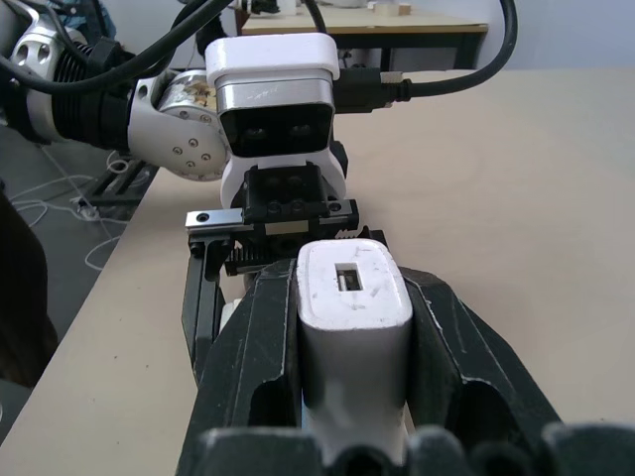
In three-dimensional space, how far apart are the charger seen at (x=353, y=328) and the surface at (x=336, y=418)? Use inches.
~1.0 in
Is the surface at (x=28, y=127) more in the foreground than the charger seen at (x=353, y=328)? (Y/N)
N
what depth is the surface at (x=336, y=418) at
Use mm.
80 mm from the camera.
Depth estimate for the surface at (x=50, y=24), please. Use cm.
It's roughly 21.9 cm from the lens.
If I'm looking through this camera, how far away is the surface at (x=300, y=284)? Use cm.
Estimated at 7.9 cm.
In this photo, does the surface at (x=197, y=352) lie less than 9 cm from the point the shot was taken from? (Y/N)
N
